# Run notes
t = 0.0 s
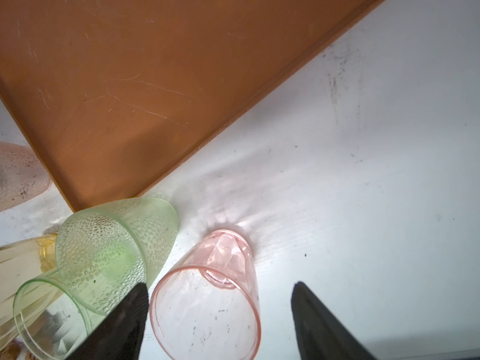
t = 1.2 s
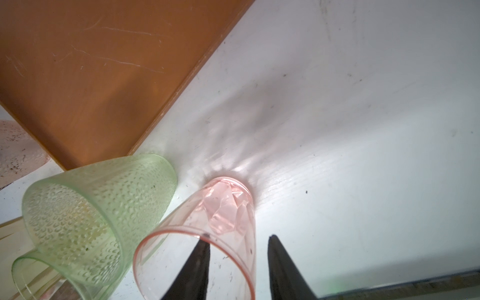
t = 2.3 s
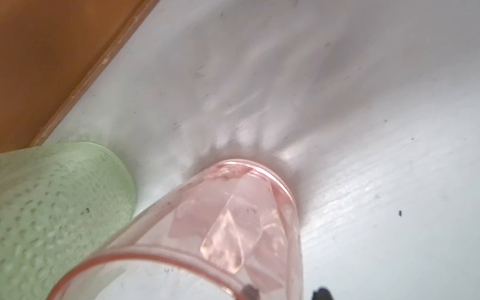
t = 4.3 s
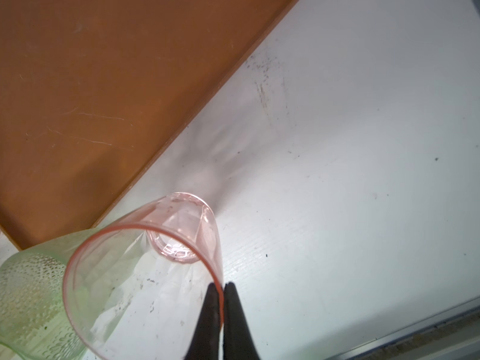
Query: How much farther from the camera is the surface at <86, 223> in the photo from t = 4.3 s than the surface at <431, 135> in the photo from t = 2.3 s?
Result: 2.2 inches
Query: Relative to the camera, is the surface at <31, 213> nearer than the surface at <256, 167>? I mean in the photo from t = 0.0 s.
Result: nope
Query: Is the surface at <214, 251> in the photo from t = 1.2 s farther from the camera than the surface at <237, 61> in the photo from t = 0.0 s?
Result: nope
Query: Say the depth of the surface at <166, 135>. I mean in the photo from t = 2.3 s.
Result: 6.6 inches
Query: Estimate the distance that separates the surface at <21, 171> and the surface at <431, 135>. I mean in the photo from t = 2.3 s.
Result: 6.1 inches
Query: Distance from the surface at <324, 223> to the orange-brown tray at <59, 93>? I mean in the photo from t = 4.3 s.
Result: 10.5 inches
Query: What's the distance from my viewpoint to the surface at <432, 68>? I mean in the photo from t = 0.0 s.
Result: 6.2 inches
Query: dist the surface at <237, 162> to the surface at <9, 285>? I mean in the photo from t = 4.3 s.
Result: 7.1 inches
